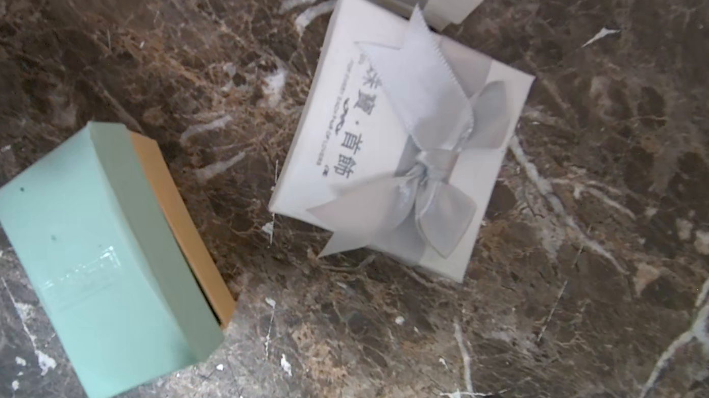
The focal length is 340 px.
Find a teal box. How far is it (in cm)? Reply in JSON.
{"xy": [96, 258], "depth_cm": 11.5}
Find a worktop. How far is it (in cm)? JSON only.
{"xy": [614, 184], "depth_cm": 16.4}
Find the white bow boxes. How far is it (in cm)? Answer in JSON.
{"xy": [397, 141], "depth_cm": 11.5}
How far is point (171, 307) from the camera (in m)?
0.116
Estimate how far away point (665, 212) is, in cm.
16.7
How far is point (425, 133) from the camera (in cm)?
11.4
